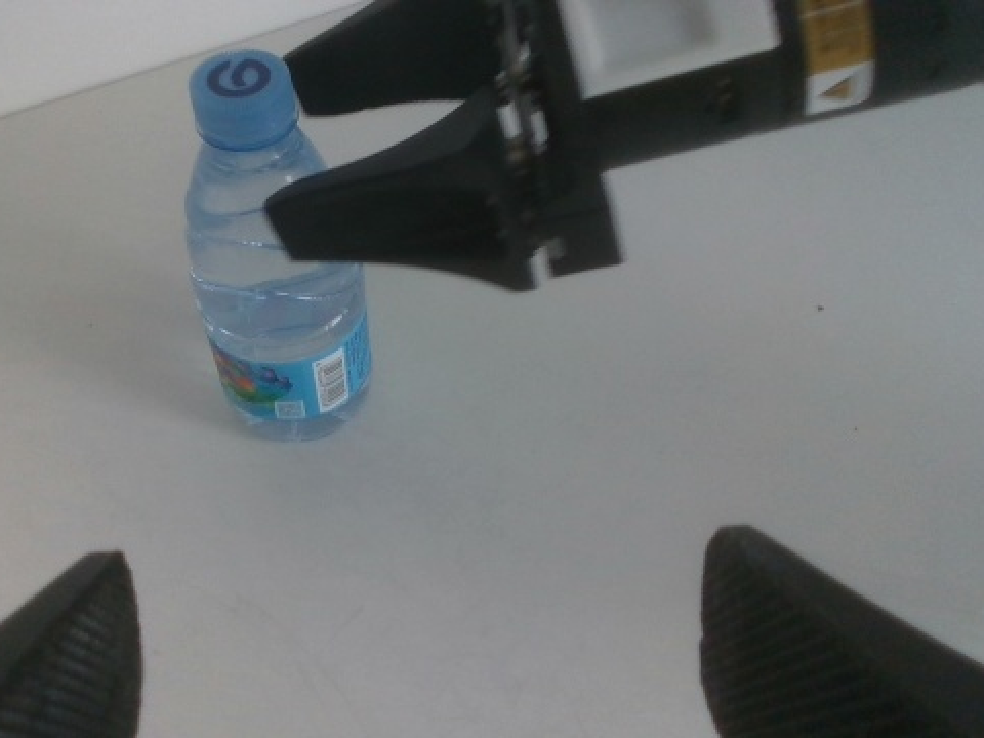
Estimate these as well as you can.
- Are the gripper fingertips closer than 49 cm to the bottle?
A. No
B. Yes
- B. Yes
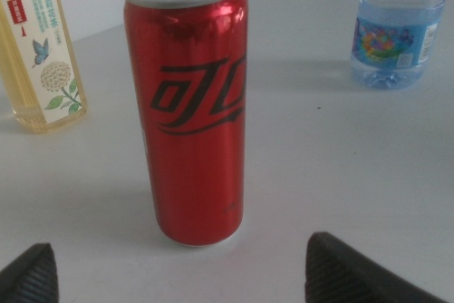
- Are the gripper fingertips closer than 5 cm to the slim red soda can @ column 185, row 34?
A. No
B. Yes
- A. No
